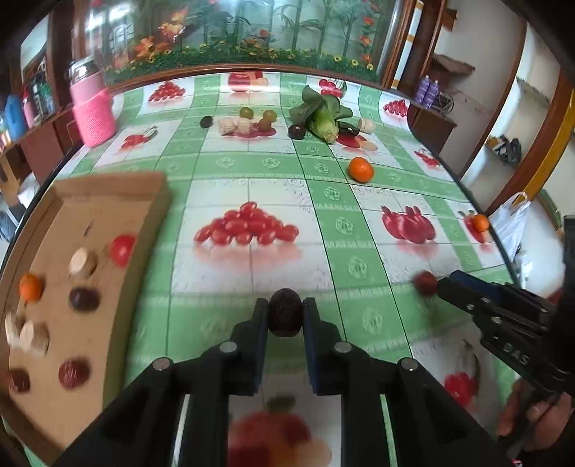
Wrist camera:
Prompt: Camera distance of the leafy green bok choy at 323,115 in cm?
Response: 31.0 cm

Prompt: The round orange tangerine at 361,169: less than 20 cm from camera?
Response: no

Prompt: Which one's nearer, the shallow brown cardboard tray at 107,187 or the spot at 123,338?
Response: the spot at 123,338

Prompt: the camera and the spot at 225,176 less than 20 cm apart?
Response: no

